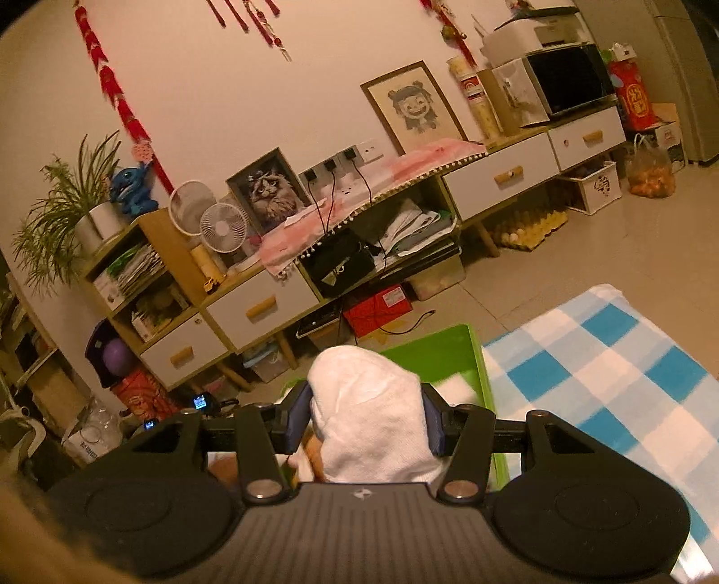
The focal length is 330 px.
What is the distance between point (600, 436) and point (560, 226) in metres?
1.139

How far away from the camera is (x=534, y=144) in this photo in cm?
94.8

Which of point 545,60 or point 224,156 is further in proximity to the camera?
point 224,156

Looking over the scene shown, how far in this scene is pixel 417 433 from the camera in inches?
4.26

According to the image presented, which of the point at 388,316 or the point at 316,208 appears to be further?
the point at 388,316

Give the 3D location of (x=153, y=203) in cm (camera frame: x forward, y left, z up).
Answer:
(106.5, 80.7, 42.1)

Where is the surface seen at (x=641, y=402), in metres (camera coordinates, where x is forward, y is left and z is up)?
(0.208, -0.245, -0.078)

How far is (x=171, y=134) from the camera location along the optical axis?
103.5 cm

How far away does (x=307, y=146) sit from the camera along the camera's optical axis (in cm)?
114.4

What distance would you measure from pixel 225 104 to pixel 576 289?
4.487 ft

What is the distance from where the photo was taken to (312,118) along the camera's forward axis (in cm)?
110.4

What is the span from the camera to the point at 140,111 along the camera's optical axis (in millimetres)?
964

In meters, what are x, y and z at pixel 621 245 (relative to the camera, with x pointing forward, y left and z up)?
(0.827, -0.838, 0.216)

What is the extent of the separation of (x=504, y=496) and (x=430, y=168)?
3.500 ft

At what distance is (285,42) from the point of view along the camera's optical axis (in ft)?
3.133

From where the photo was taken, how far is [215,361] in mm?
1156

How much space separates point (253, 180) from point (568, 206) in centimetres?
128.2

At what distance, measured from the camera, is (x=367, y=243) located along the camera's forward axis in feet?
3.754

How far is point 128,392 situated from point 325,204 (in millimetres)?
1154

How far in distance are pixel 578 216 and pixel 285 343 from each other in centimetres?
123.8

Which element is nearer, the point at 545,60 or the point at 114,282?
the point at 545,60
